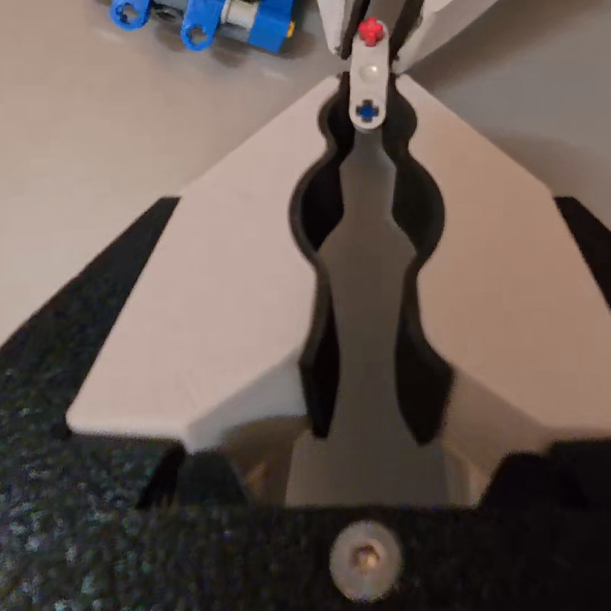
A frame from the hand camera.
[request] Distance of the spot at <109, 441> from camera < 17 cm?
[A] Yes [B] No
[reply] [A] Yes
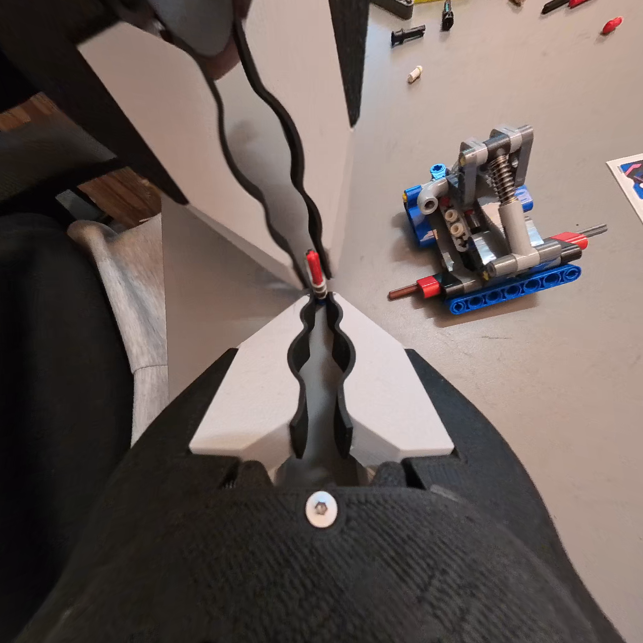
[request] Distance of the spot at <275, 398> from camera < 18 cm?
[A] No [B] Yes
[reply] [B] Yes
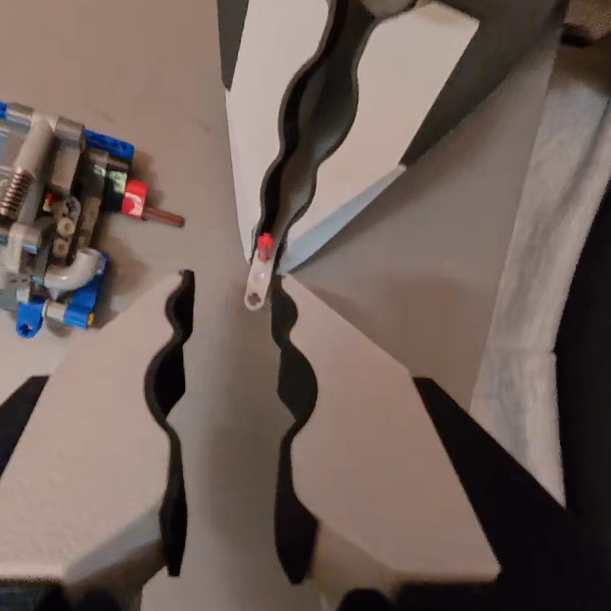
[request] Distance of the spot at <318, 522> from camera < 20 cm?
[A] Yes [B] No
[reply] [A] Yes
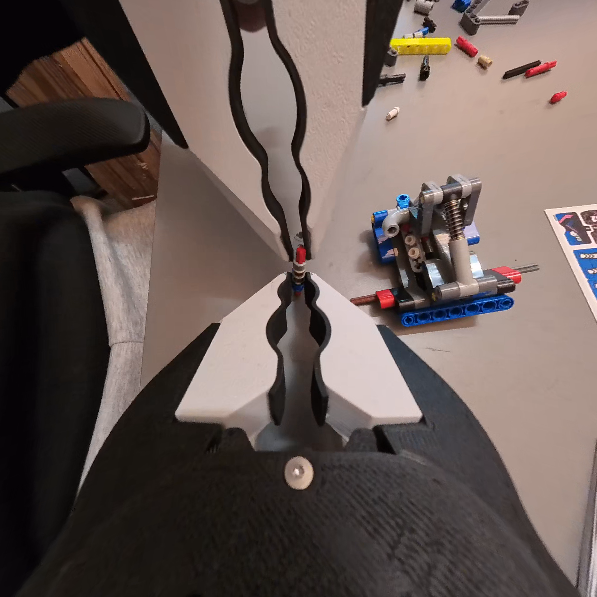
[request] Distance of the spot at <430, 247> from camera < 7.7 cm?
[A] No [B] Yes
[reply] [A] No
